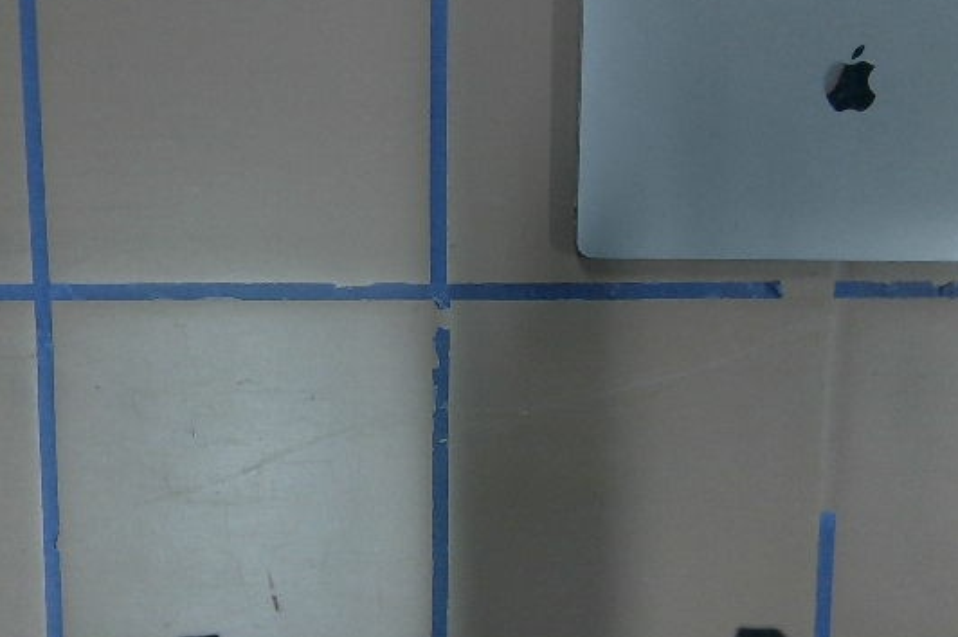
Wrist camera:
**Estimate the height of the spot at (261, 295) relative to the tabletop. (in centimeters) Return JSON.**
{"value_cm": 0.0}

